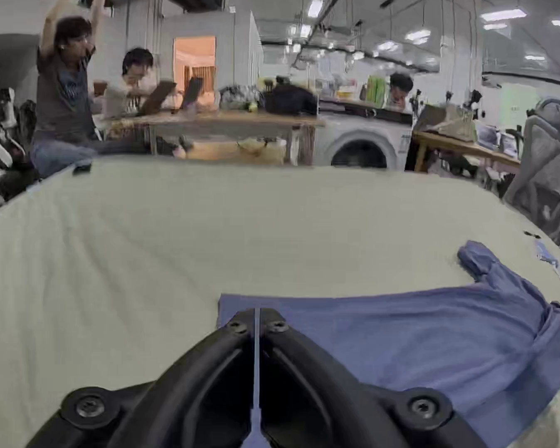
Operator: What's nearer the camera in this picture, point (111, 95) or point (423, 41)?
Robot: That would be point (111, 95).
Operator: Could you estimate how far point (259, 208) is from the camera in centimetres?
Robot: It's roughly 54.9 cm from the lens.
Operator: Checking: how far is point (389, 52) from my camera right now in centimetres?
Robot: About 610.8 cm.
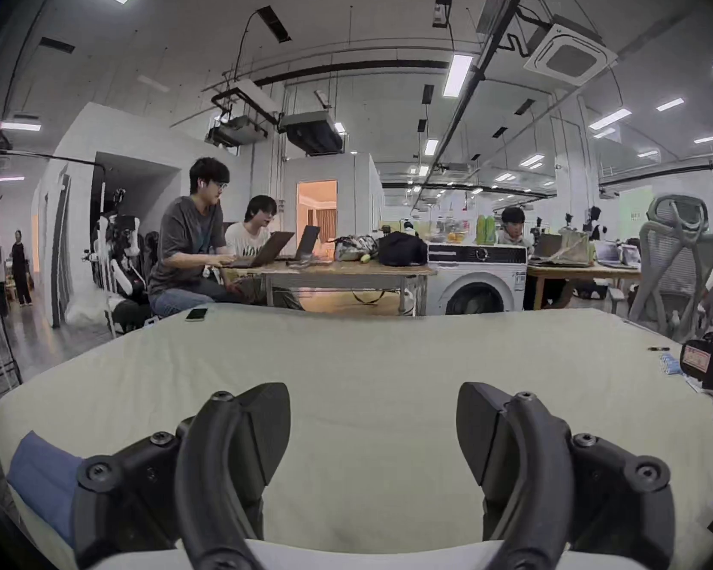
Operator: What's nearer the camera in this picture, point (323, 124) or point (390, 166)?
Robot: That would be point (323, 124).
Operator: Could you estimate how far point (472, 151) is from the camera in centimetres?
Robot: It's roughly 683.1 cm from the lens.
Operator: Checking: how far is point (337, 179) from my camera right now in centimetres?
Robot: About 586.2 cm.
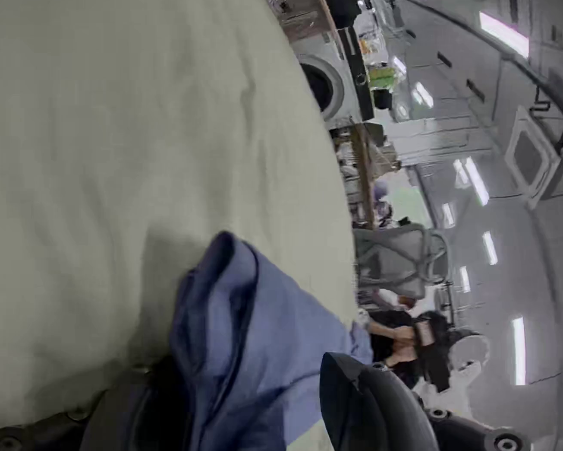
Operator: What's nearer the camera in this picture, point (433, 266) or point (416, 209)?
Robot: That would be point (433, 266).
Operator: Could you estimate how far point (435, 110) is from the camera in centimetres?
Robot: It's roughly 600.9 cm from the lens.
Operator: Checking: how far is point (423, 256) from my camera right now in centimetres?
Robot: About 127.8 cm.
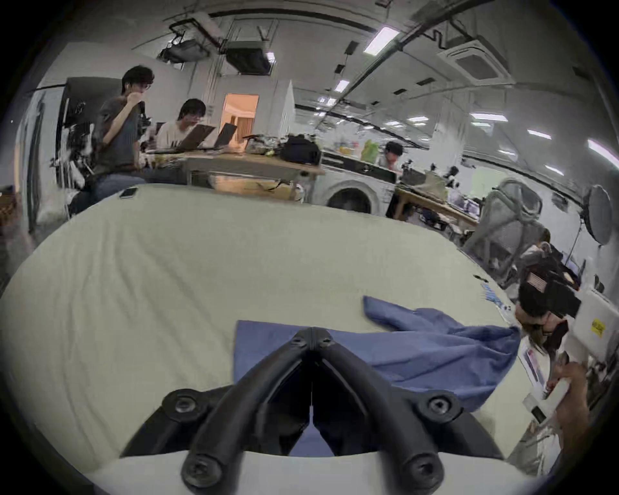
Operator: What's nearer the camera in this picture, point (436, 119) or point (209, 301)?
Robot: That would be point (209, 301).
Operator: Could you estimate how far point (162, 344) is from the camera in centimetres?
Robot: It's roughly 17.9 cm from the lens.
Operator: Checking: how far is point (458, 195) from my camera right now in centimetres?
Robot: About 160.9 cm.
